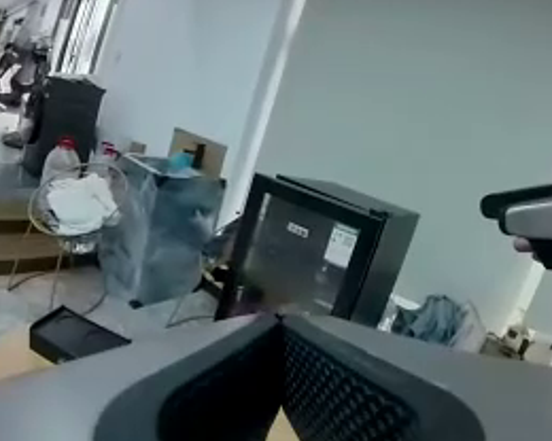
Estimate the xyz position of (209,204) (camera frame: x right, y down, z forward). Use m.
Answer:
(-0.415, -0.093, 1.973)

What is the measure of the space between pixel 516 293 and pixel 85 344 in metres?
1.784

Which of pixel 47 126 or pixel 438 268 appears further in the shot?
pixel 47 126

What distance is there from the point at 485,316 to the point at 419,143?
978mm

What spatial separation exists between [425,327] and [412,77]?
1.306 meters

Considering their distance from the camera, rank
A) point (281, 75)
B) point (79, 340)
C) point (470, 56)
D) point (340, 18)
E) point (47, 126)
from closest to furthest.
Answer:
point (79, 340), point (470, 56), point (340, 18), point (281, 75), point (47, 126)

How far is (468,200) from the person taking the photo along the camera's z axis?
4.848 feet

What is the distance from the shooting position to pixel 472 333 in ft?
4.289

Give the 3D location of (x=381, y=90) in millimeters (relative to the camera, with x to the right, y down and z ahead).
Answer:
(606, -733, 1665)

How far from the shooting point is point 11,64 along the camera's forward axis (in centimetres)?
419.0

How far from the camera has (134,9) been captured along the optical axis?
274.3 cm

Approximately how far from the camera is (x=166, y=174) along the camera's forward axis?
1.634 m

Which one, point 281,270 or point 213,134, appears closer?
point 281,270

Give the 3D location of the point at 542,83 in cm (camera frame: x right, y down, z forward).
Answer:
(131.6, -61.5, 118.8)

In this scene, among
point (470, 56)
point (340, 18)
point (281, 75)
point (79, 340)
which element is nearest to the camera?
point (79, 340)

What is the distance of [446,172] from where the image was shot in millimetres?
1522

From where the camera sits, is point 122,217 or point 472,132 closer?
point 472,132

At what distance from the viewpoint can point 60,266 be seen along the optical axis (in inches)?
73.66

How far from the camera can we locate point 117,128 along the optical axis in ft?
9.449

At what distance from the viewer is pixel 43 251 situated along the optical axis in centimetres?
180.3

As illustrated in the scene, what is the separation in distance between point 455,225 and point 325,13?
153.9 cm

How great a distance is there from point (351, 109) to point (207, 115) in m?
1.022

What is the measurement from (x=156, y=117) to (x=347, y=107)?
162.2 centimetres
